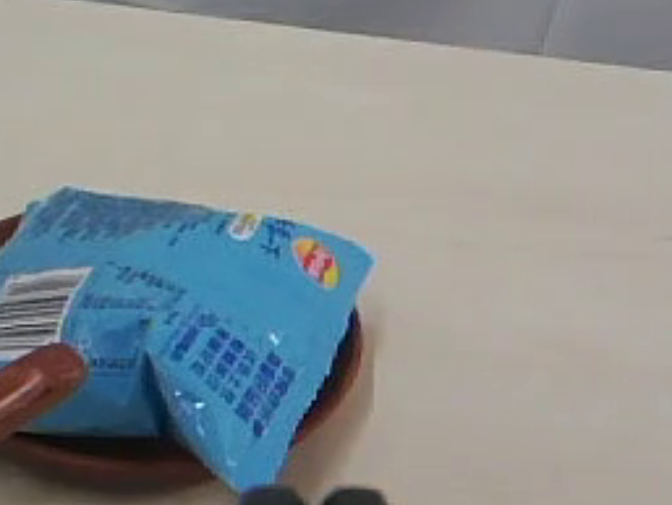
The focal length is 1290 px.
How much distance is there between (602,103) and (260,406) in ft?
1.114

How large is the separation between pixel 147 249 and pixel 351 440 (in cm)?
8.6

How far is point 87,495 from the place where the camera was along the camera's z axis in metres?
0.367

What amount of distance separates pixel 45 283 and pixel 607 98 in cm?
35.6

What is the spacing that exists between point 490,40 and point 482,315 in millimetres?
550

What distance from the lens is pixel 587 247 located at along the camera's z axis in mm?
516

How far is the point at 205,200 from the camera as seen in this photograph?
51.4 cm

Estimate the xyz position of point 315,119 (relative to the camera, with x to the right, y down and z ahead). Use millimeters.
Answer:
(-10, -61, 586)

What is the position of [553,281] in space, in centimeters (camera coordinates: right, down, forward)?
(8.2, 1.1, 49.1)

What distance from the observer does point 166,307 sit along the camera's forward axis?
35.8 centimetres

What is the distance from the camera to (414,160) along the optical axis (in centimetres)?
56.2

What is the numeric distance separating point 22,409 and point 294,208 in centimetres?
24.4

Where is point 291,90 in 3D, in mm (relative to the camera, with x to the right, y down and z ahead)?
(-21, -77, 610)

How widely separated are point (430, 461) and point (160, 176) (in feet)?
0.618

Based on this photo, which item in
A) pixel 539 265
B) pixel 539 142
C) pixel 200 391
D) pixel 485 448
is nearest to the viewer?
pixel 200 391

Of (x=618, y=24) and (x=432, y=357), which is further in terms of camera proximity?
(x=618, y=24)

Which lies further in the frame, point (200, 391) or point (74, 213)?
point (74, 213)

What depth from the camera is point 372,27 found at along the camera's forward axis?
99.2 cm

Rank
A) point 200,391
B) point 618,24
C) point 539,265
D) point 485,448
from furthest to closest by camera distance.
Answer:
1. point 618,24
2. point 539,265
3. point 485,448
4. point 200,391

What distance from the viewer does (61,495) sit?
0.366 meters

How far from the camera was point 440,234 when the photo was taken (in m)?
0.511

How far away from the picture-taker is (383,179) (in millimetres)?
545

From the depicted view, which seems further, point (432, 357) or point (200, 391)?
point (432, 357)
